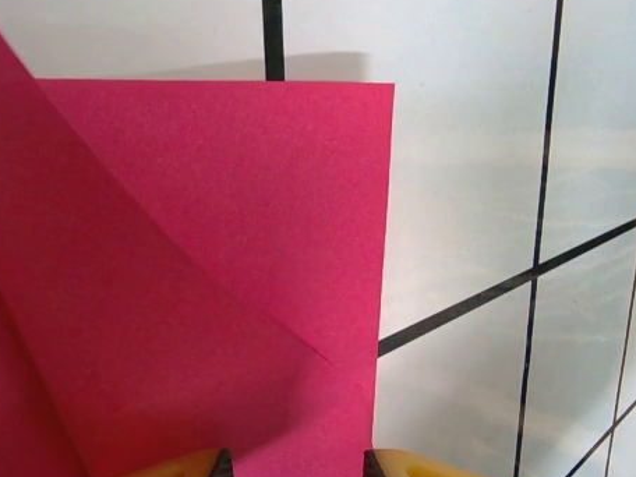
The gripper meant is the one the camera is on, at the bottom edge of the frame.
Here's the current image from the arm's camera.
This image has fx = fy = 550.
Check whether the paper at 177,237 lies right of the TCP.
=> nope
